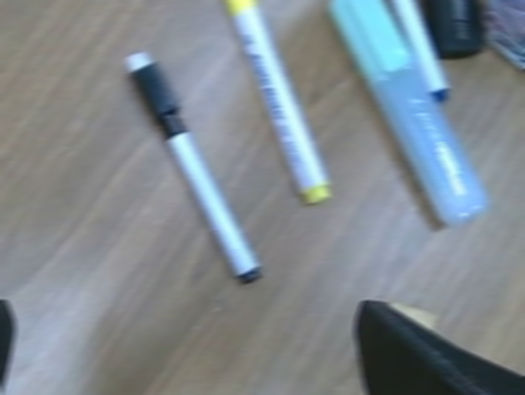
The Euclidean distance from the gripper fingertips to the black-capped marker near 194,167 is 12.7 cm.
